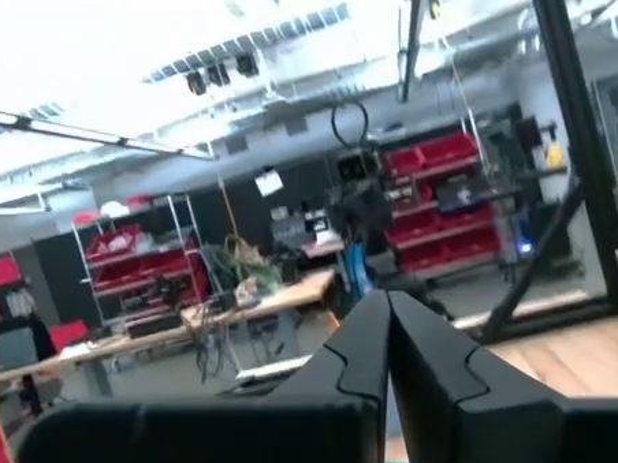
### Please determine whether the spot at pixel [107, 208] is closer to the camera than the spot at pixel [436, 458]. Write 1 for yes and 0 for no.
0

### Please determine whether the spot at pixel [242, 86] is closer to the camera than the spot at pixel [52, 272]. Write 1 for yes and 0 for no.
1

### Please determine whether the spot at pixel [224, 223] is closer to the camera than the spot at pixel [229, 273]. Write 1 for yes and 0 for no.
0

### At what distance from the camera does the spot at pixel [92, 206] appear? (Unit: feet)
17.2 feet.

